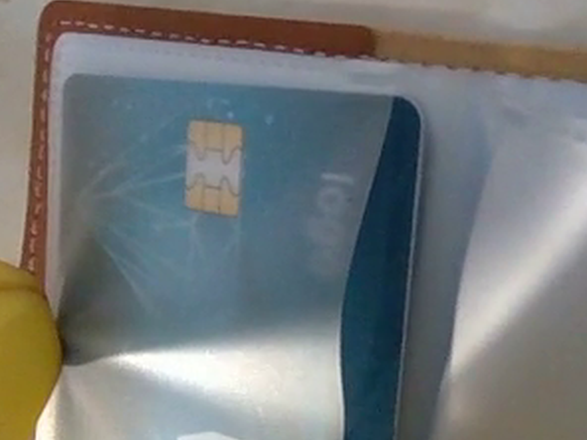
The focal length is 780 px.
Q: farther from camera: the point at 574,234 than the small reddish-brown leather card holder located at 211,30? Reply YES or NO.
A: NO.
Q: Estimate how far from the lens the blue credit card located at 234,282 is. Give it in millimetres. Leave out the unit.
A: 102
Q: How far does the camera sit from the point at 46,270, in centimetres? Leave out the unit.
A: 12.1
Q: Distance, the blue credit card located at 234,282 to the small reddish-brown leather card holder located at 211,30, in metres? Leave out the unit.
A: 0.035
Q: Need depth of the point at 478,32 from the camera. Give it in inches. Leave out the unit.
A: 3.4
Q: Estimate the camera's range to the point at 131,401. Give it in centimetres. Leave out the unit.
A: 11.3
